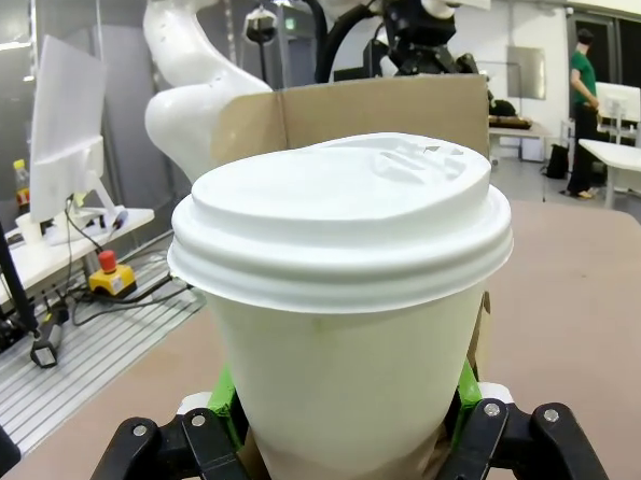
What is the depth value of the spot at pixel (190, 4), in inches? 25.2 in
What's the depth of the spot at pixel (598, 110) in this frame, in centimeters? 316.7 cm
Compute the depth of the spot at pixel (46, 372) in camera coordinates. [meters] 0.540 m
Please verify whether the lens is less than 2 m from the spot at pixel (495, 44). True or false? False
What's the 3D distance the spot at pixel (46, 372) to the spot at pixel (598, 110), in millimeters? 4529 mm
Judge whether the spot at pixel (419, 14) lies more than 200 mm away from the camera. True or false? True
